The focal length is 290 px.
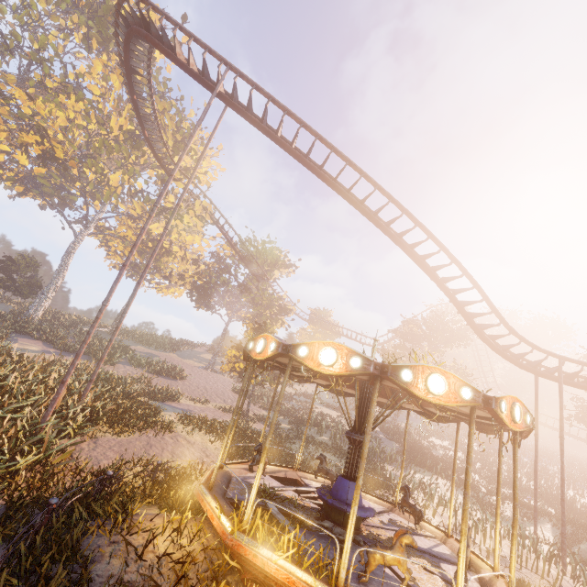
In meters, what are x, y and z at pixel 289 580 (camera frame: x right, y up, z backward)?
(-0.07, -4.53, -4.64)

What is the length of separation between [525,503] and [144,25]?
38.6m

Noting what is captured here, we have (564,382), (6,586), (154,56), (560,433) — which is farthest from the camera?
(154,56)

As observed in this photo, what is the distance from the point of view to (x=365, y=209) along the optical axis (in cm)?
1510

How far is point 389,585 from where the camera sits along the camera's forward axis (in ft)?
17.7

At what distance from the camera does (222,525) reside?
558 cm

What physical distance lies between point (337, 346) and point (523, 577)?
551 inches

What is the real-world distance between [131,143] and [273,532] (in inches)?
1529

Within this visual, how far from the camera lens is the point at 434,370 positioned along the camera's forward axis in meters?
5.49

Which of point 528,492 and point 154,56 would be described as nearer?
point 528,492

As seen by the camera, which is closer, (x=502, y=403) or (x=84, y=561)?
(x=84, y=561)

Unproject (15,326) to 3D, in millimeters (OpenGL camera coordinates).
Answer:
(-24156, -2825, -25469)

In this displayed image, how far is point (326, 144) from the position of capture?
45.4 ft

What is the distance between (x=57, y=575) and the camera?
3.96m

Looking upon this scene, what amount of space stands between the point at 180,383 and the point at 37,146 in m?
26.7

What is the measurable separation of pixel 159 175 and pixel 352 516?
42613mm

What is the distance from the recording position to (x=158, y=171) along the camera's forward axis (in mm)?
38062

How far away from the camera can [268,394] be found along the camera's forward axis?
31188mm

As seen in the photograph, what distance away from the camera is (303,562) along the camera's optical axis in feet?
17.3

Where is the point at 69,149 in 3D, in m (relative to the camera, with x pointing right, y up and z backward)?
(-23.23, 14.87, -30.41)

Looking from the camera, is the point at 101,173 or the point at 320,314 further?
the point at 320,314

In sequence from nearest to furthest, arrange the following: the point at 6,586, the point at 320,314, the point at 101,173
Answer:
1. the point at 6,586
2. the point at 101,173
3. the point at 320,314

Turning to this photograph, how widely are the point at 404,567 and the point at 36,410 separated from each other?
34.4 ft
